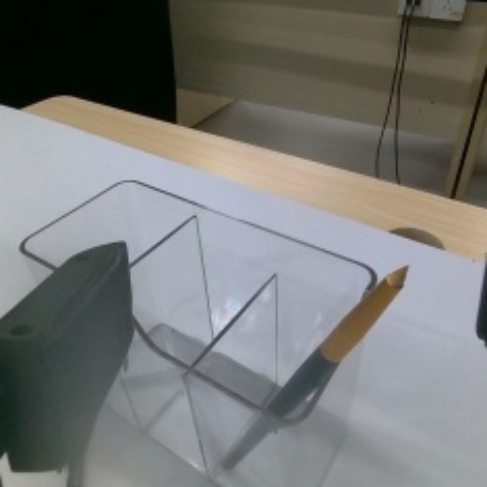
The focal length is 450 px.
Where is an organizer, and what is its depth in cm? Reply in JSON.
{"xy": [239, 328], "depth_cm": 17.2}
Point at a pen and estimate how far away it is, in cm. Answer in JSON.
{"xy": [311, 376], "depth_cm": 13.4}
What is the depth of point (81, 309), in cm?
7.2
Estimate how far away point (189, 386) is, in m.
0.15
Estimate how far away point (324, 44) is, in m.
1.41
